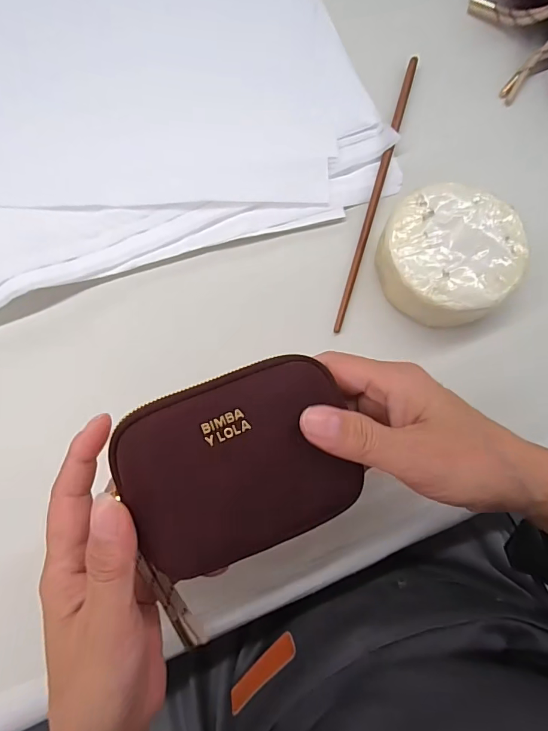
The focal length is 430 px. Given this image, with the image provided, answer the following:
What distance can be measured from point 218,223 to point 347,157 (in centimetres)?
11.4

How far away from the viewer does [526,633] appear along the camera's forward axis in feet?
0.996

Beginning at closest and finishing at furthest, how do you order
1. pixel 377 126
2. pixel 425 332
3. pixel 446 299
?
pixel 446 299, pixel 425 332, pixel 377 126

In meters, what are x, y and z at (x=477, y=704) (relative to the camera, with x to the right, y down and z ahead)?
(0.100, 0.166, 0.209)

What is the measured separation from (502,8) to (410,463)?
41.7 cm

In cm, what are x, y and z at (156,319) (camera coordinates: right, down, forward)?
(-9.2, -3.6, 33.4)

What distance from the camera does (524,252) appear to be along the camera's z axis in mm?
288

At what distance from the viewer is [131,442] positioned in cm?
19.9

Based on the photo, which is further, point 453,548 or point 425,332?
point 453,548

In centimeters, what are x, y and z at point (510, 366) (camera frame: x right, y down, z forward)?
(17.2, 0.1, 31.0)

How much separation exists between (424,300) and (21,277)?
0.915 ft

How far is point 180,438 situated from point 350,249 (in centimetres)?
20.3

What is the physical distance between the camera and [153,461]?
197mm

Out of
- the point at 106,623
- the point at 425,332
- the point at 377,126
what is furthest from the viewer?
the point at 377,126

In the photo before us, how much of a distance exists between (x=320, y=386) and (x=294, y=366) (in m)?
0.016

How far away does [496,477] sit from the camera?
19.1cm

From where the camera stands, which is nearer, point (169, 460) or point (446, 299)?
point (169, 460)

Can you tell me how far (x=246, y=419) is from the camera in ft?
0.657

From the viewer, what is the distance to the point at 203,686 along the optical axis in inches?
14.06

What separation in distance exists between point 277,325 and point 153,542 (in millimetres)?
180

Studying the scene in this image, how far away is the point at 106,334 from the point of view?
1.082ft

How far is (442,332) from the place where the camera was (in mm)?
308

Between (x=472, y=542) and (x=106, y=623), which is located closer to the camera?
(x=106, y=623)
